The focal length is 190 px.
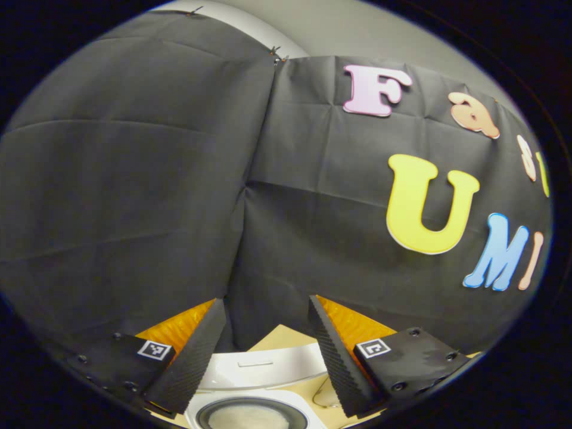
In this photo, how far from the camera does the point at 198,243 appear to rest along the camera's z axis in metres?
0.616

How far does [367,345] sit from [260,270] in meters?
0.684

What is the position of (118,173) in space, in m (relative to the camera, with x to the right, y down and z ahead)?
(-0.456, -0.135, 0.361)

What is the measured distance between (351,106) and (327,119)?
0.379 ft

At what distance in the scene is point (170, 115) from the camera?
1.383 ft

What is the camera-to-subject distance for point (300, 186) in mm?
637

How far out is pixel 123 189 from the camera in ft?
1.261

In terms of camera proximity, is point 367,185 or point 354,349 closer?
point 354,349

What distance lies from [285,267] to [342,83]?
847 millimetres

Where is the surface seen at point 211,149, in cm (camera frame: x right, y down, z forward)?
(-24.2, -24.7, 56.4)

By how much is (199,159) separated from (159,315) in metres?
0.701

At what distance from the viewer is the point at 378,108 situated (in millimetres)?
514

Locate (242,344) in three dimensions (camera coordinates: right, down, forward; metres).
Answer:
(-0.214, 0.813, 0.791)

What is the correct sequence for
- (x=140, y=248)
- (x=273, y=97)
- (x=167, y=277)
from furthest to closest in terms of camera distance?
(x=273, y=97) → (x=167, y=277) → (x=140, y=248)

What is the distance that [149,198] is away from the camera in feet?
1.493

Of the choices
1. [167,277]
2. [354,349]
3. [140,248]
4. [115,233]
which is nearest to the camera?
[354,349]

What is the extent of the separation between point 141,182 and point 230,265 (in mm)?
509

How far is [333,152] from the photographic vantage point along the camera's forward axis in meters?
0.590

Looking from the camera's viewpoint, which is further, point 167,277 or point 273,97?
point 273,97

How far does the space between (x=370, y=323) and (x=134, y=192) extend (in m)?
0.601

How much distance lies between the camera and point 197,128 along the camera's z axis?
19.86 inches

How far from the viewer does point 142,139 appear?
38.6cm

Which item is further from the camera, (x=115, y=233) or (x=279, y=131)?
(x=279, y=131)
